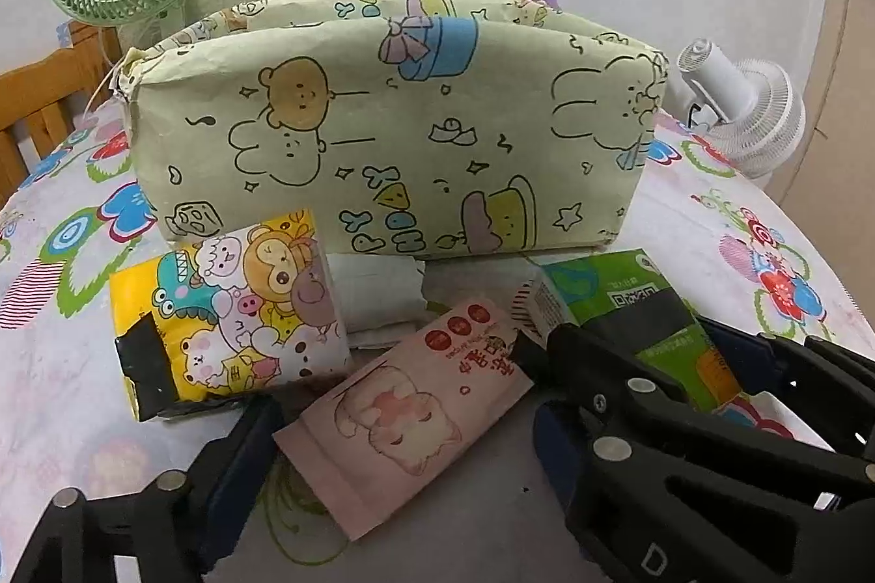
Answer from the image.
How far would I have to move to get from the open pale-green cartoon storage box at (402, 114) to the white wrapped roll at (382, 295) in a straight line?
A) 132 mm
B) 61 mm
B
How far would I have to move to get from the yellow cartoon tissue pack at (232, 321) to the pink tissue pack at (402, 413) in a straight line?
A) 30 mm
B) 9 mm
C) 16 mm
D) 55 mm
D
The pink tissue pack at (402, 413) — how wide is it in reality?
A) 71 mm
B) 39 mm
B
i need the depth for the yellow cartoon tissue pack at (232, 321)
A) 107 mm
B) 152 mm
A
